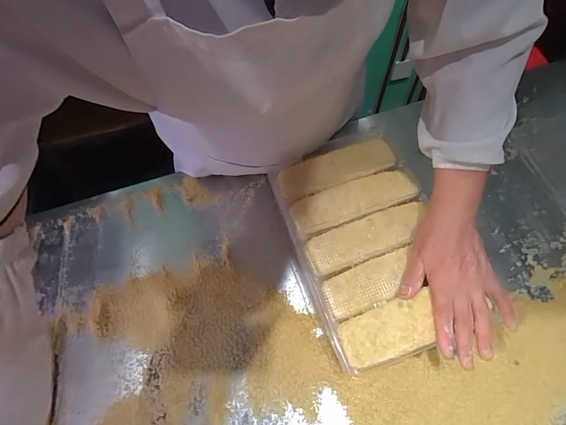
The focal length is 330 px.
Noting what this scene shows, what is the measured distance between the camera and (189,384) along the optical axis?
482 mm

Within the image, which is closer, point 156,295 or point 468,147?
point 468,147

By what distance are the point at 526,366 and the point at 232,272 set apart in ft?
1.475

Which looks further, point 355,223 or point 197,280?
point 197,280

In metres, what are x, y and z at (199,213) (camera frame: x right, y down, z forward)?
(-0.155, 0.002, 0.611)

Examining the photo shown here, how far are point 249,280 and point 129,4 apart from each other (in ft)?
1.376

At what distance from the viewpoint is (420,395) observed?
0.452m

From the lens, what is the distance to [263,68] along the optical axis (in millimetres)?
247

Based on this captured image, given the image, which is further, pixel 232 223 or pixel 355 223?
pixel 232 223

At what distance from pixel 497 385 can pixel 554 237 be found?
273mm

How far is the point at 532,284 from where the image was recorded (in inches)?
20.39

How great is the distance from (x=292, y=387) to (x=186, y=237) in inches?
11.90

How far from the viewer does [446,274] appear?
394 millimetres

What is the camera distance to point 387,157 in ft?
1.702

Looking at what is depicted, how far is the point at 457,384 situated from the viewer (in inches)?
17.88

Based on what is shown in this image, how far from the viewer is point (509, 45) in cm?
33.6

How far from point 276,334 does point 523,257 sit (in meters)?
0.421

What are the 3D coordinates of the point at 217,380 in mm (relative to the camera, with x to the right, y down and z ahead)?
(-96, 246, 482)

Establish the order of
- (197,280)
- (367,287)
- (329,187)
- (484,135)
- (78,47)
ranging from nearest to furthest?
(78,47), (484,135), (367,287), (329,187), (197,280)

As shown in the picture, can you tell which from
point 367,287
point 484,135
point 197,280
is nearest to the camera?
point 484,135

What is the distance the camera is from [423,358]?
47.2 centimetres

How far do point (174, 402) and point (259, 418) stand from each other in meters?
0.125

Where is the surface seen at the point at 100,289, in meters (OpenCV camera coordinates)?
(-0.309, 0.131, 0.558)
